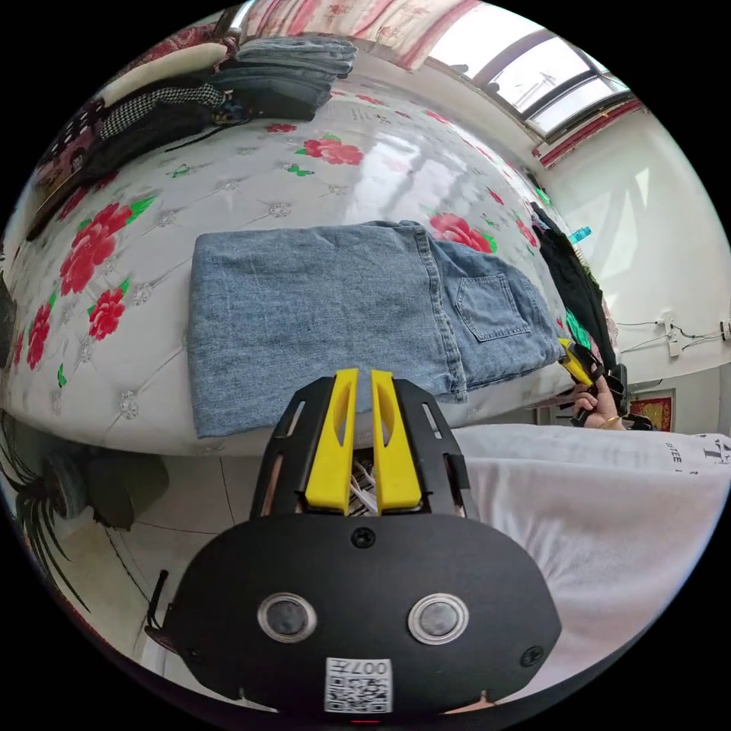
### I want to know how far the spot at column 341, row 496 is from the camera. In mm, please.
61

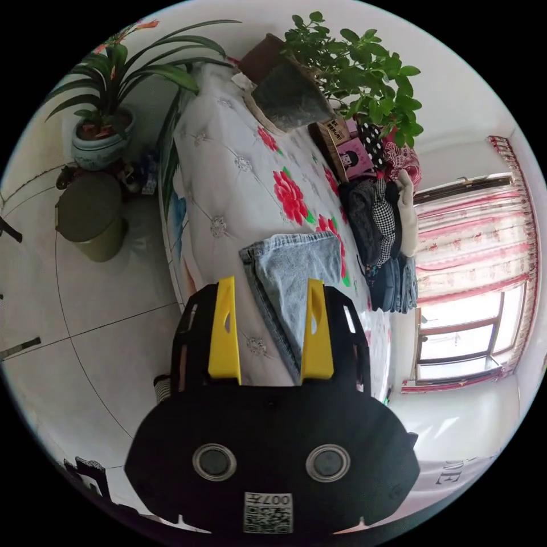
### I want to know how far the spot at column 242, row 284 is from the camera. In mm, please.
234

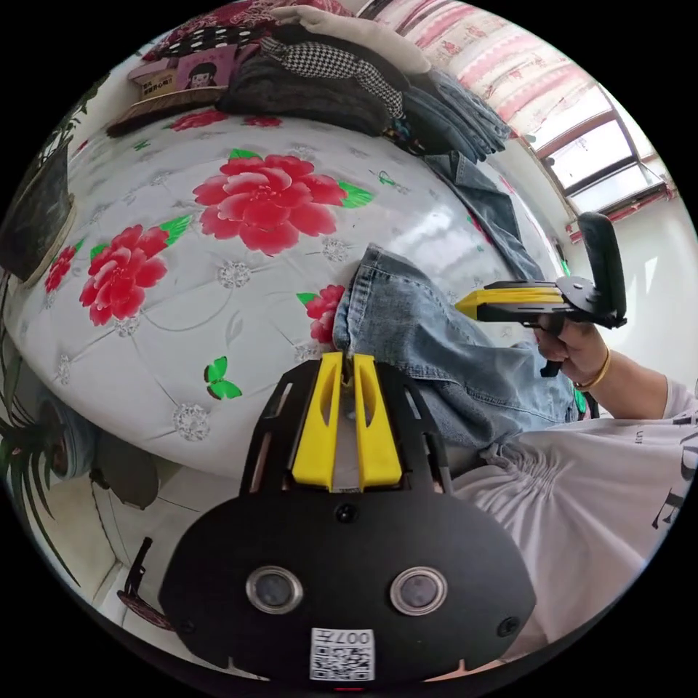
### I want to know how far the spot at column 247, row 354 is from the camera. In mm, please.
180

